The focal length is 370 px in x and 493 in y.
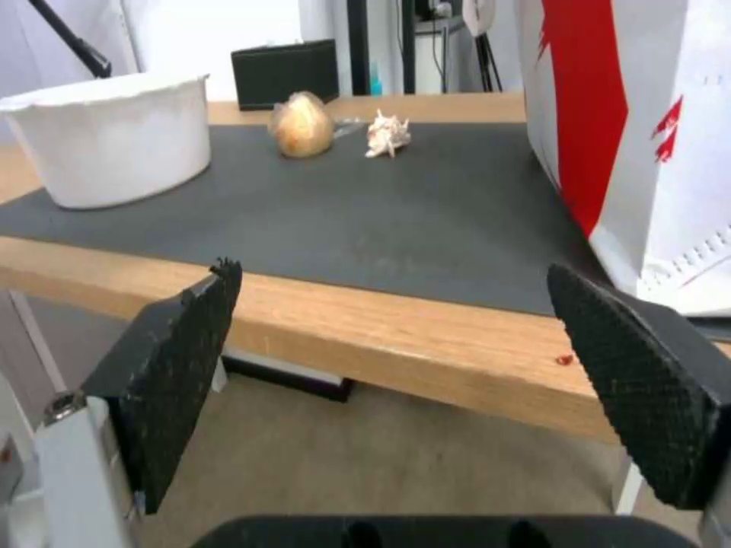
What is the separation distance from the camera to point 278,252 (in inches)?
12.87

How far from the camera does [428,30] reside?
1.801 meters

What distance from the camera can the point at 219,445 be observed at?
1177 millimetres

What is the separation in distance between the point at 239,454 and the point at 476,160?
1017mm

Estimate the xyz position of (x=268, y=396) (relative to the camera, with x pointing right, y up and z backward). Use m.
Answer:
(-0.349, -0.335, -1.323)

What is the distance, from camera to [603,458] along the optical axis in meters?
1.040

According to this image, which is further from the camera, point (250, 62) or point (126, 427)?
point (250, 62)

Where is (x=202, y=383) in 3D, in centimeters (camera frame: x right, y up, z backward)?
(-4.3, -2.2, -9.7)

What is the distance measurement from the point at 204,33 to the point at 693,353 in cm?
111.4

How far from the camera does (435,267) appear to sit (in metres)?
0.287

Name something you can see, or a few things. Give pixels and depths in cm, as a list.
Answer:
- crumpled tissue (387, 134): 48.5 cm

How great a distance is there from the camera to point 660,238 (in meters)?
0.208

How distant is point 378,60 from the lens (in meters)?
1.270

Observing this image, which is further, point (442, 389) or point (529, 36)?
point (529, 36)

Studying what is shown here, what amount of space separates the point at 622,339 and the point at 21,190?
731 millimetres

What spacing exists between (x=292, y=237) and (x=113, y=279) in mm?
157

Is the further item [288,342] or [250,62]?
[250,62]

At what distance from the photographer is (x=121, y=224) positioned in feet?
1.336
